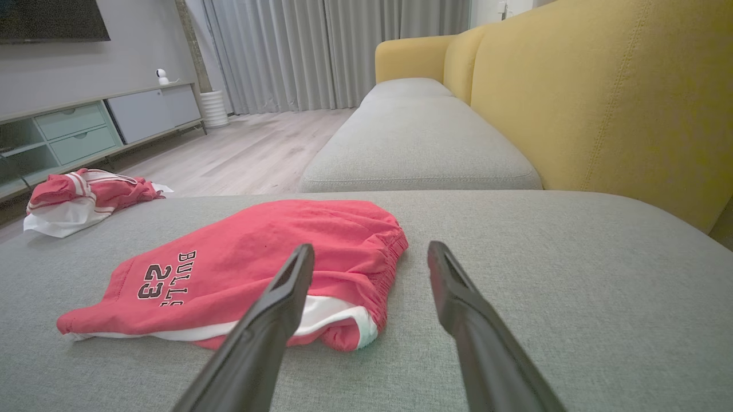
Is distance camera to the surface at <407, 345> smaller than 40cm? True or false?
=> true
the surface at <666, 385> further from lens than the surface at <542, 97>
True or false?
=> false
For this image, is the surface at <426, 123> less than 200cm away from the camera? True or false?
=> true
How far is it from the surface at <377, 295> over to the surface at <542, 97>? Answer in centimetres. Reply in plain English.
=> Measured in 3D, the distance from the surface at <377, 295> to the surface at <542, 97> is 68.7cm.
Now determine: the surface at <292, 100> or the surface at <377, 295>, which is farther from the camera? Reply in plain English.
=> Between the surface at <292, 100> and the surface at <377, 295>, the greater distance from the camera belongs to the surface at <292, 100>.
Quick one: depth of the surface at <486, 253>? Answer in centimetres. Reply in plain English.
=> The depth of the surface at <486, 253> is 28.9cm.
